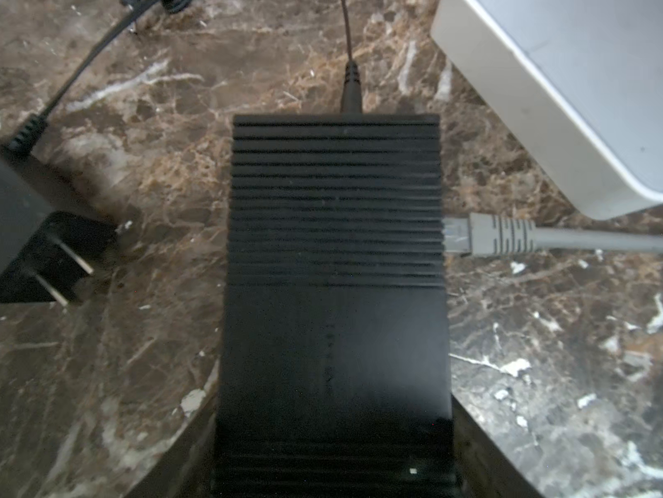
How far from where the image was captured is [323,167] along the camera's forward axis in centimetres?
8.4

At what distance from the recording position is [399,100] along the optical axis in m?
0.117

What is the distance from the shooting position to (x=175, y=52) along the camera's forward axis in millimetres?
124

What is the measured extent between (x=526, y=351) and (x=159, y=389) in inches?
5.37

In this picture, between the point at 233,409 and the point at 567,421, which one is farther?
the point at 567,421

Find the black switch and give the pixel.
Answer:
(334, 258)

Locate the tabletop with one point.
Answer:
[584, 345]

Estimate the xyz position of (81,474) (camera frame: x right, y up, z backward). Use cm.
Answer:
(-9.1, -7.7, -10.1)

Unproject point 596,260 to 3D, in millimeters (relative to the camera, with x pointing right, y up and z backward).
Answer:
(100, -4, -105)

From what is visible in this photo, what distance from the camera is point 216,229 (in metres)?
0.112

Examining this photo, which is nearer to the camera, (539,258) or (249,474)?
(249,474)

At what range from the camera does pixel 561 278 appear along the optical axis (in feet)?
0.343

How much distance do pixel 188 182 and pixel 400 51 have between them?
104 mm

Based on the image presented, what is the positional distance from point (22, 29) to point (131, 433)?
17.5cm

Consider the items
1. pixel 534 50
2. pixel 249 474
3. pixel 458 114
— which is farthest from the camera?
pixel 458 114

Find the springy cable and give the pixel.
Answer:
[626, 246]

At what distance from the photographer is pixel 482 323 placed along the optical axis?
104mm

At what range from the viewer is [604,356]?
0.330 ft

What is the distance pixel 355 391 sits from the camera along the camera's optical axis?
0.076 metres

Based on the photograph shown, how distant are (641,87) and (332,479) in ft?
0.481
